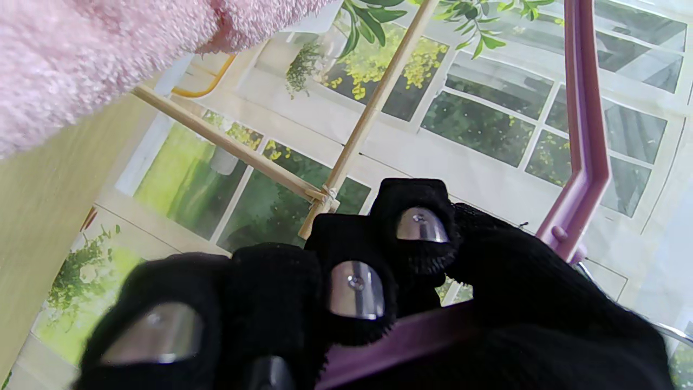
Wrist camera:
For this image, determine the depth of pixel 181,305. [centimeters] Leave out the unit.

5.1

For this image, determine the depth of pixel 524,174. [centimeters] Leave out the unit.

48.4

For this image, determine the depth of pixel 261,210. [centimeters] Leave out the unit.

52.2

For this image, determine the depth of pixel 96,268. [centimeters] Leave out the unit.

52.4

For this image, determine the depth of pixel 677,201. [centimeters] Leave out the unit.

45.0

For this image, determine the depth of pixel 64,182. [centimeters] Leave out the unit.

43.5

